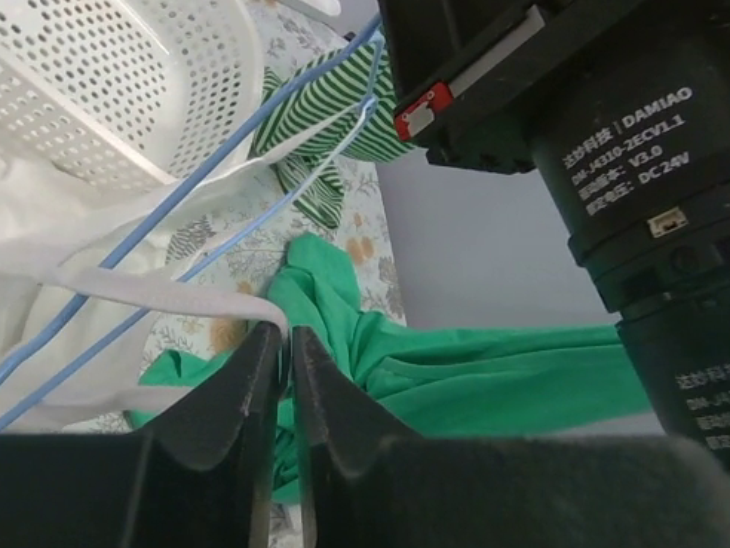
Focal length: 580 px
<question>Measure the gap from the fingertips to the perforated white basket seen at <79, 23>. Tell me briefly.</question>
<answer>42.6 centimetres.</answer>
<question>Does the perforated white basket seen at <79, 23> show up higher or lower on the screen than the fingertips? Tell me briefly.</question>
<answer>In the picture, the perforated white basket seen at <79, 23> appears higher than the fingertips.</answer>
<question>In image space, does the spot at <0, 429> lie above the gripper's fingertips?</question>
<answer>No.</answer>
